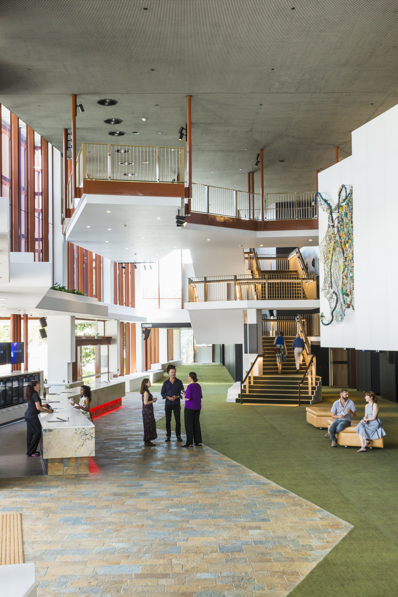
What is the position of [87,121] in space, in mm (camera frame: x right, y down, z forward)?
(-3211, -5082, 14062)

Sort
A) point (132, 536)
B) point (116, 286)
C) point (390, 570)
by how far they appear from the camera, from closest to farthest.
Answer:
point (390, 570)
point (132, 536)
point (116, 286)

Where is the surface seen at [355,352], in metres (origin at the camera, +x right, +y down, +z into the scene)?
(7.18, 2.46, 22.45)

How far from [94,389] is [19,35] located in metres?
9.46

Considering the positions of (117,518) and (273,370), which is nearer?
(117,518)

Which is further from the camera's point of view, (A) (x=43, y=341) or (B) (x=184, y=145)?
(A) (x=43, y=341)

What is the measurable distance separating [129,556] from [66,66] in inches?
399

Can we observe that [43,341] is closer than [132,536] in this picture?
No

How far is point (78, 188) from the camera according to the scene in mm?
12469

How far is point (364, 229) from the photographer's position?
940cm

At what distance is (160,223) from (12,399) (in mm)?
6518

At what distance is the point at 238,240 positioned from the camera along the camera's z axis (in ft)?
58.5

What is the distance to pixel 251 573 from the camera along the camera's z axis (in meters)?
4.49

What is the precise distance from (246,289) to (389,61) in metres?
10.4

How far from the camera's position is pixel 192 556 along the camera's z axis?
4844mm

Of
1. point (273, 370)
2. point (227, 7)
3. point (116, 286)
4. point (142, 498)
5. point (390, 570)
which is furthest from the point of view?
point (116, 286)

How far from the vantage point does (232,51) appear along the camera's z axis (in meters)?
10.3

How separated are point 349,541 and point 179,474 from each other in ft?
10.9

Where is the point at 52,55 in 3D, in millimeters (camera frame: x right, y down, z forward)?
(-3147, -5209, 10477)

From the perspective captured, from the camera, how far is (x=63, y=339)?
56.4ft

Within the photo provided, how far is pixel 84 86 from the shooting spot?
1198 cm

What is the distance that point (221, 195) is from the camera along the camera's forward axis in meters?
21.1

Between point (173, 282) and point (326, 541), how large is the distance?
2928 centimetres
